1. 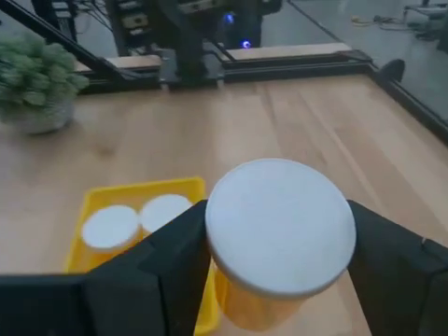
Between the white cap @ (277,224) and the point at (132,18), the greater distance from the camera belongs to the point at (132,18).
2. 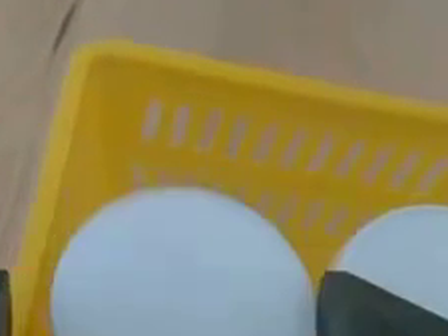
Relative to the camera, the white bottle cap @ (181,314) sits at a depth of 10.5cm.
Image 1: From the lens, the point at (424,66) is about 274.9cm away.
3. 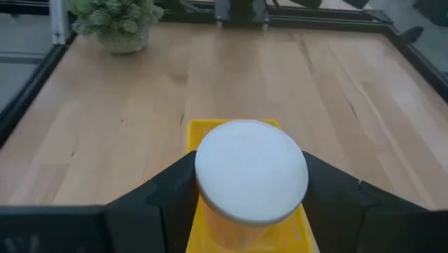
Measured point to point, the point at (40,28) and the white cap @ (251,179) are 59.7cm apart.
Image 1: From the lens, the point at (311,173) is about 9.1cm away.
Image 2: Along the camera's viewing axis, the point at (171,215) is 11.4cm out.
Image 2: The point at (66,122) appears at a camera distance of 13.1cm.
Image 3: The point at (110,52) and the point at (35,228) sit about 46.0cm from each other.
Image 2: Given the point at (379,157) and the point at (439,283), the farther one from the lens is the point at (379,157).
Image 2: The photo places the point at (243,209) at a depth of 11.9cm.
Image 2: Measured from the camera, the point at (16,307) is 10.7cm away.
